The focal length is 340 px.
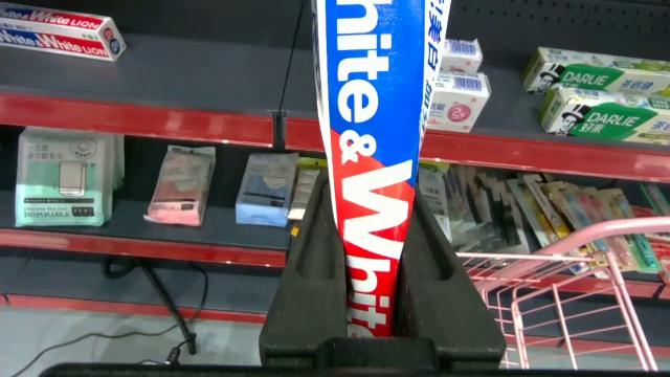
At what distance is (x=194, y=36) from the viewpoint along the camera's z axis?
48.7cm

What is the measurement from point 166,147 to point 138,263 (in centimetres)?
43.7

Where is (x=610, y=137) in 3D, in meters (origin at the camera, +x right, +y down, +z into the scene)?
(0.337, -0.064, 0.414)

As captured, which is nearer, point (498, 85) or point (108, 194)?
point (498, 85)

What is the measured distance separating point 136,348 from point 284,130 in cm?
104.3

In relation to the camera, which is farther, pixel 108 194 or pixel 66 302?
pixel 66 302

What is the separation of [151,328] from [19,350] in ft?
1.314

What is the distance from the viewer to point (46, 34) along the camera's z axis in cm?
41.3

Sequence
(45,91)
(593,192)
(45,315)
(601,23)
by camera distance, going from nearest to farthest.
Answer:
(45,91)
(601,23)
(593,192)
(45,315)

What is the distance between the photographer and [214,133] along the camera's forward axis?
411 millimetres

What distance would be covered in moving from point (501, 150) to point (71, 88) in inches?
20.37

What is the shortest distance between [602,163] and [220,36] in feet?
1.771

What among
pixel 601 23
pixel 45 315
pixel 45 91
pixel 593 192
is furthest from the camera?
pixel 45 315

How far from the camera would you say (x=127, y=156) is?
83.9 centimetres

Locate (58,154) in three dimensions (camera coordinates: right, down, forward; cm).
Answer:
(-57.1, -7.4, 70.0)

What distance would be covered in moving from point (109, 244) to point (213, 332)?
47.4 centimetres

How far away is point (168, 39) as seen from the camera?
476 mm

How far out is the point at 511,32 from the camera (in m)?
0.556

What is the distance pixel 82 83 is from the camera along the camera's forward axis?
0.404 metres

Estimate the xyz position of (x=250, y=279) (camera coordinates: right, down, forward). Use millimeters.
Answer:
(-263, 281, 1076)

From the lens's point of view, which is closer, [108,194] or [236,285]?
[108,194]

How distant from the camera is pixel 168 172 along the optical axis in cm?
78.3

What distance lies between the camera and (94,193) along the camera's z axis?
2.334ft
